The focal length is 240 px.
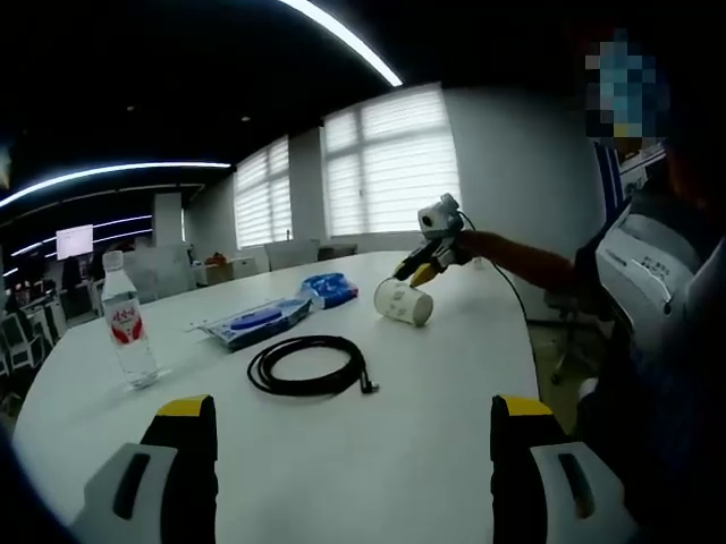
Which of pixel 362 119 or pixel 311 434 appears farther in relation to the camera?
pixel 362 119

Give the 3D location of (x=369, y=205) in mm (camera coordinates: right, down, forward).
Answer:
(107, -961, 2684)

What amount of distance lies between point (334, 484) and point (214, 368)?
0.231m

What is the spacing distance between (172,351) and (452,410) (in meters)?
0.416

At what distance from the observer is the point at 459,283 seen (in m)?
0.647

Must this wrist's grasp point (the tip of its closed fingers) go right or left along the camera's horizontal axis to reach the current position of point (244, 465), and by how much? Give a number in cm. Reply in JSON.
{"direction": "left", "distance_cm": 8.3}

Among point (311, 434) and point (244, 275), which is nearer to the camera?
point (311, 434)

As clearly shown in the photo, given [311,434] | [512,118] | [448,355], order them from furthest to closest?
[512,118], [448,355], [311,434]

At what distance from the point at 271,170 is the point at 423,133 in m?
2.520

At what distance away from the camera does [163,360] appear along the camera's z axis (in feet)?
0.891

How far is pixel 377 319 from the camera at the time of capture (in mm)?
427

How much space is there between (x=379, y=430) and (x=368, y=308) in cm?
32.9

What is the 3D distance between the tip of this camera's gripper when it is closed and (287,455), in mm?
92

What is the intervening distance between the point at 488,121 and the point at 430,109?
654 mm

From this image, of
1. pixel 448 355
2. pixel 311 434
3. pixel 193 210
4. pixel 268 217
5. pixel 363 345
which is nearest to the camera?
pixel 311 434

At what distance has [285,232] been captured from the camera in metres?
3.514

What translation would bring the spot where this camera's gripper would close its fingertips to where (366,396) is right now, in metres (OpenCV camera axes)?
(0.009, 0.053, 0.091)

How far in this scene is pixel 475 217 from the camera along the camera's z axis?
6.846 feet

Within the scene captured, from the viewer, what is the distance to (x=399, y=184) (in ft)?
7.966

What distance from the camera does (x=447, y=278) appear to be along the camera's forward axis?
0.740m

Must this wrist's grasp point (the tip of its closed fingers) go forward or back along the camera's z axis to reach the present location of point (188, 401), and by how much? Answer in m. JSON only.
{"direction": "back", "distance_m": 0.047}

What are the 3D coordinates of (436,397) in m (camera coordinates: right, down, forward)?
(0.071, 0.102, 0.201)

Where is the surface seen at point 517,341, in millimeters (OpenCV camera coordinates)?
(220, 75, 277)

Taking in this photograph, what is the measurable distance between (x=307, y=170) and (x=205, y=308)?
294.5 cm

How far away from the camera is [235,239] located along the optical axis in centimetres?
425.6

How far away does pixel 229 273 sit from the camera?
9.869 ft

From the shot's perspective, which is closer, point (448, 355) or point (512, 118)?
point (448, 355)
